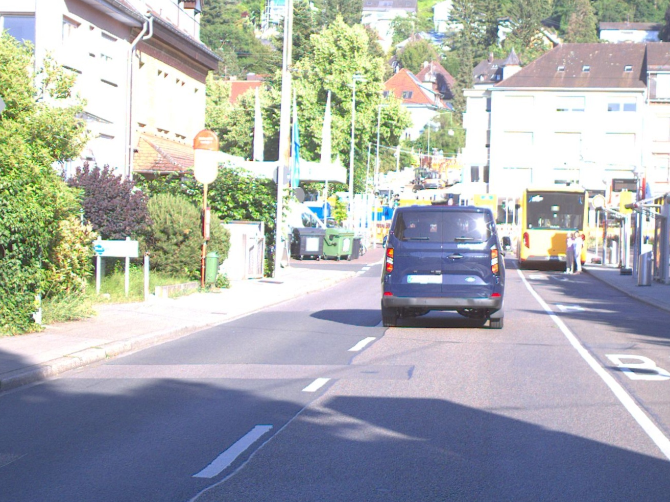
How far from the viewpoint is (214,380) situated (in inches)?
733

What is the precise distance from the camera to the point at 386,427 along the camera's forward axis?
14140 mm

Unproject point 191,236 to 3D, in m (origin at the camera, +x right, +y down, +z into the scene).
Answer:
(-3.23, -0.32, 39.35)

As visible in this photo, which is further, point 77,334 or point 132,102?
point 132,102

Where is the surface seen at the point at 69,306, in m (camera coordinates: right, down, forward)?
(-3.91, 0.81, 25.83)

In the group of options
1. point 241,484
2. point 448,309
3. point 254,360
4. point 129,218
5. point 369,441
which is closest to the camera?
point 241,484

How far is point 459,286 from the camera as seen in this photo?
27.1 m

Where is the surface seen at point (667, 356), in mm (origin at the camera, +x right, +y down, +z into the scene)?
(4362, 1380, 22937)

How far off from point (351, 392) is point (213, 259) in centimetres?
2256

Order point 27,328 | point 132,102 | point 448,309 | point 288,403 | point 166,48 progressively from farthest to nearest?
point 166,48 > point 132,102 > point 448,309 > point 27,328 > point 288,403

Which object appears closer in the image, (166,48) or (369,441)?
(369,441)

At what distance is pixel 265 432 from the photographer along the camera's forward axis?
13561 millimetres

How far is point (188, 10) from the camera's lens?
2369 inches

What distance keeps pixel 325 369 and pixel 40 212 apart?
4.76 m

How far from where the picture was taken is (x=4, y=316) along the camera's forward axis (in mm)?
22218

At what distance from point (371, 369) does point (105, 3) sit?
27.7 m

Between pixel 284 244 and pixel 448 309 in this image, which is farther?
pixel 284 244

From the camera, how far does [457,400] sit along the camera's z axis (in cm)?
1637

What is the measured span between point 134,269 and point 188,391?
2257 cm

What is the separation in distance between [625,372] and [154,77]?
3596cm

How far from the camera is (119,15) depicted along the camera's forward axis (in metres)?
48.5

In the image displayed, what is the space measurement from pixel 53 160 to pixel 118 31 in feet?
85.3

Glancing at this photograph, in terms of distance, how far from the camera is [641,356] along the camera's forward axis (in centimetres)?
2299
